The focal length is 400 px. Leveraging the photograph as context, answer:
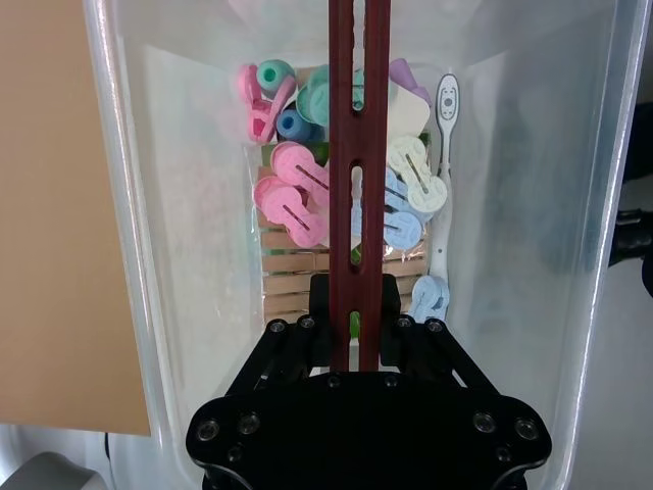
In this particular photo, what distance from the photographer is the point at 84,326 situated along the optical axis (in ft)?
1.475

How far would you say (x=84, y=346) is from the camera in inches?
17.93

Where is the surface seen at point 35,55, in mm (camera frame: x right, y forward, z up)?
(-282, 387, 185)

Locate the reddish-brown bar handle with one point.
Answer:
(352, 153)

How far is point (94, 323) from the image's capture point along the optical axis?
1.468 ft

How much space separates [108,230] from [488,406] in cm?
41.7

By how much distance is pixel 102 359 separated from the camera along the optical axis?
0.458 metres

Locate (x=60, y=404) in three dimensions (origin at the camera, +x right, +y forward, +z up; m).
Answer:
(-0.317, 0.477, -0.191)

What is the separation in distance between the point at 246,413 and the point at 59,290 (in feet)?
1.401

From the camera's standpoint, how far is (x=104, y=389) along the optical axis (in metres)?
0.467

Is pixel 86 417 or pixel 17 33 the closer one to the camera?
pixel 17 33

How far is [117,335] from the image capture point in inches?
17.68

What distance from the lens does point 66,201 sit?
418 millimetres

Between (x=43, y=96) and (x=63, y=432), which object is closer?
(x=43, y=96)

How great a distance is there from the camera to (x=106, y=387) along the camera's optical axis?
0.466 m

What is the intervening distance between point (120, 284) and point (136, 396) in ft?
0.454

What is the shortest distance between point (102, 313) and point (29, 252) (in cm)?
10.2

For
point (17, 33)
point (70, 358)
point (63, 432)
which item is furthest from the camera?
point (63, 432)
